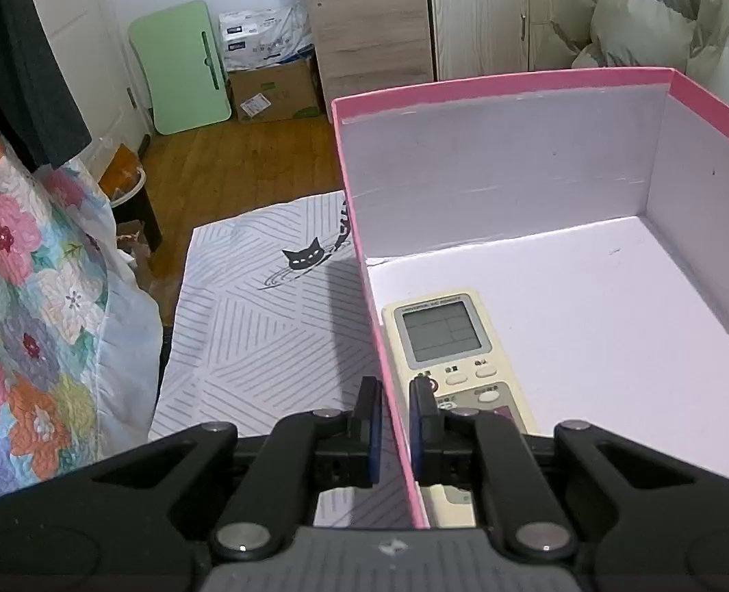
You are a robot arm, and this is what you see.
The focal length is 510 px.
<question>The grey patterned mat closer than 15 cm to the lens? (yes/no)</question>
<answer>No.</answer>
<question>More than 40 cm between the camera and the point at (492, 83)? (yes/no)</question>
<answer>No.</answer>
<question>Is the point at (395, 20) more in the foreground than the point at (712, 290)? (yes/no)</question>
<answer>No.</answer>
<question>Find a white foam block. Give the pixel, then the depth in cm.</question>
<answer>I'd need a view that shows the white foam block, and this one doesn't.</answer>
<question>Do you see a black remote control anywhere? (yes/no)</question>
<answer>No.</answer>
